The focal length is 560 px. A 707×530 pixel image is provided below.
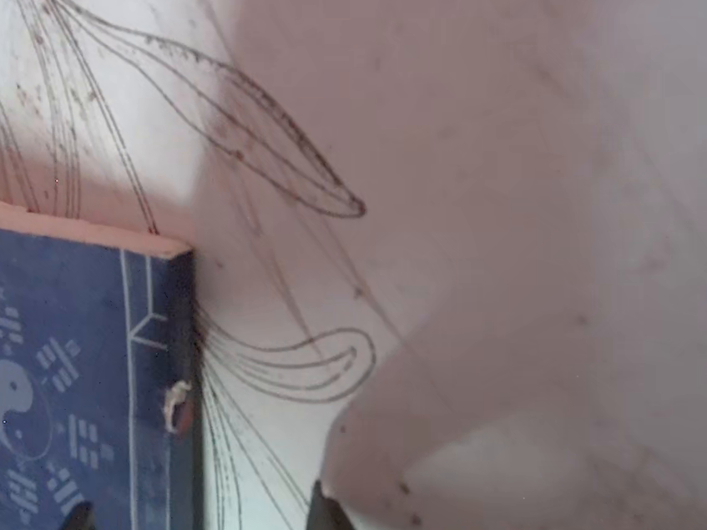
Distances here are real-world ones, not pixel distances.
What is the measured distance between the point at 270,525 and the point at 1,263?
77 millimetres

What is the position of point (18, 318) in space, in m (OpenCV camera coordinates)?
(-0.074, 0.012, 0.113)

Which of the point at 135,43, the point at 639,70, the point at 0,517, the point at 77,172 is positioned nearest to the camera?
the point at 639,70

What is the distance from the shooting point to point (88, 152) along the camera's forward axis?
0.112 m

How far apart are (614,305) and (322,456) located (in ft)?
0.178

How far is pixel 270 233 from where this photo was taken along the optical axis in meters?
0.095

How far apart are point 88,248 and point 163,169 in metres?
0.021

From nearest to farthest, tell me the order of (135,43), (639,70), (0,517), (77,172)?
1. (639,70)
2. (135,43)
3. (77,172)
4. (0,517)

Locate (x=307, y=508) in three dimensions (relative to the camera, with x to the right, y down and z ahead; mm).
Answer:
(-10, 43, 112)

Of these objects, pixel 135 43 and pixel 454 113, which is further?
pixel 135 43

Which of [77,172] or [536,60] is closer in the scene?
[536,60]

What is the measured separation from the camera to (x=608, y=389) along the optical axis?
0.078m

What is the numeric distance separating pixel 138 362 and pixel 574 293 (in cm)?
7.5

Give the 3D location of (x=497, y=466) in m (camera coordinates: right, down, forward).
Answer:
(0.018, 0.026, 0.089)

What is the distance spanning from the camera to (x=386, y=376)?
9.3cm

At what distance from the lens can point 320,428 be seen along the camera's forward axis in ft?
0.340

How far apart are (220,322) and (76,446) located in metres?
0.047

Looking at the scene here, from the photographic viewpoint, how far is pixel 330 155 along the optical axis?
8.4 cm

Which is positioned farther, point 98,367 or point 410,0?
point 98,367

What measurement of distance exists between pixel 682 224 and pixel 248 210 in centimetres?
5.7

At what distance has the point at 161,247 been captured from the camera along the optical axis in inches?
4.03

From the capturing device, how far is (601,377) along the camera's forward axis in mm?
78

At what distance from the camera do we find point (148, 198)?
0.350 feet
